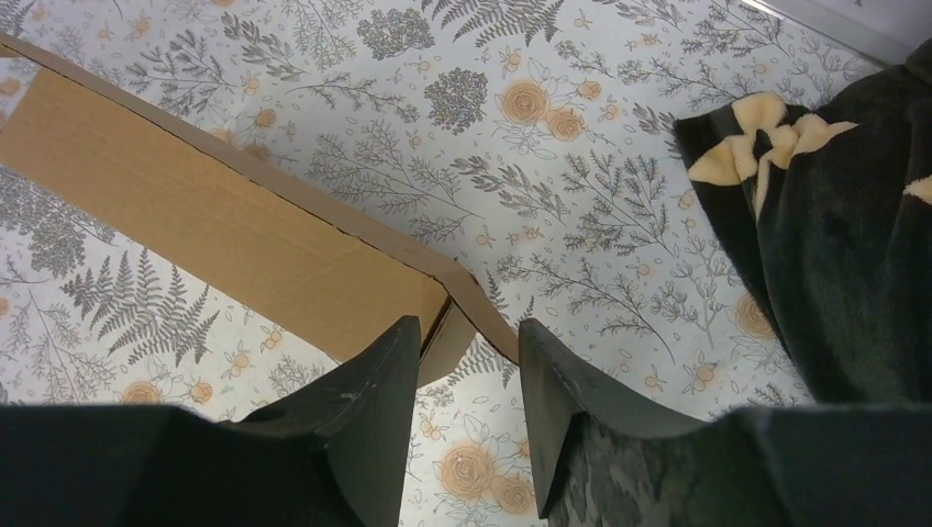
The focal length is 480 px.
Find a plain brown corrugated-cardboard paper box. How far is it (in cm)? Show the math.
Position in the image: (328, 273)
Endpoints: (212, 285), (274, 168)
Span in the image = √((274 − 212)² + (285 − 168)²) = 132 px
Physical span ≈ 6.4 cm
Depth = focal length × physical span / span in the image = 480 × 6.4 / 132 = 23.3 cm
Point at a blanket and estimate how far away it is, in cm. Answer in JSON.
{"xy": [810, 178], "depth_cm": 32.6}
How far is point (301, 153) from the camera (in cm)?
43.1
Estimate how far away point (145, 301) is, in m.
0.424
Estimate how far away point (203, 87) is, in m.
0.450
